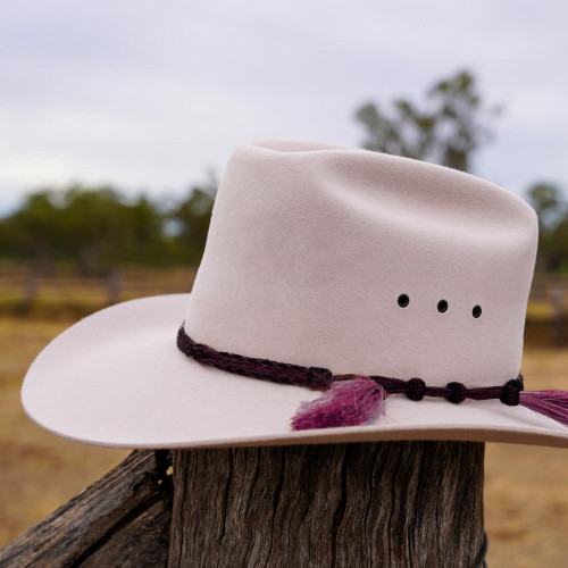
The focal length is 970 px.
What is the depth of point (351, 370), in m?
0.541
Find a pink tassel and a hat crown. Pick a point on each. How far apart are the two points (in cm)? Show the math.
Pink tassel: pixel (342, 406), depth ≈ 49.7 cm
Hat crown: pixel (364, 264), depth ≈ 53.8 cm
Difference in the image plane ≈ 7.5 cm
Depth difference = 53.8 - 49.7 = 4.1 cm
Straight-line distance = √(difference in the image plane² + depth difference²) = √(7.5² + 4.1²) = 8.5 cm
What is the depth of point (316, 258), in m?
0.541
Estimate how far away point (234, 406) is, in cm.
53.6
